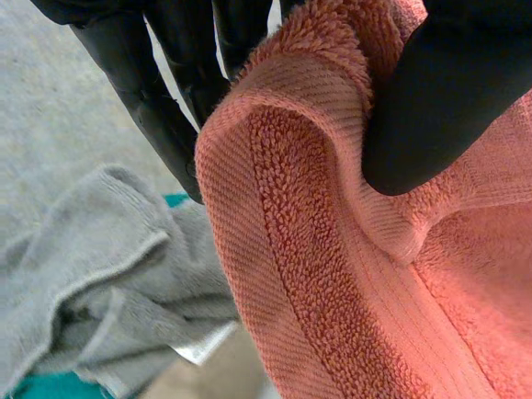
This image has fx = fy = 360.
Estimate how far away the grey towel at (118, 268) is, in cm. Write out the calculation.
True span: about 18.0 cm
Opposite edges: (118, 167), (118, 397)
Span in the image = 397 - 167 = 230 px
Distance = focal length * true span / span in the image = 360 * 18.0 / 230 = 28.2 cm
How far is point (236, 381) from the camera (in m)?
0.25
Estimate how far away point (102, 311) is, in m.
0.26
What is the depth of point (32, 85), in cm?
47.5
